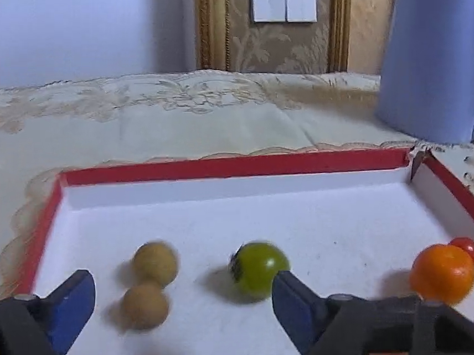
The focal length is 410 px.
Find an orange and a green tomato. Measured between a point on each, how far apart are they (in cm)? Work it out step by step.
Orange: pixel (443, 275), depth ≈ 20.3 cm
Green tomato: pixel (258, 279), depth ≈ 22.3 cm
Gap in the image plane ≈ 11.0 cm
Depth gap = 22.3 - 20.3 = 2.0 cm
Total distance = √(gap in the image plane² + depth gap²) = √(11.0² + 2.0²) = 11.2 cm
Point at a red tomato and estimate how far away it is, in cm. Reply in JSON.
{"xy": [465, 247], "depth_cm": 22.9}
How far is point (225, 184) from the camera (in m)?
0.33
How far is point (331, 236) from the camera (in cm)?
28.4
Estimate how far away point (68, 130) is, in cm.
46.8
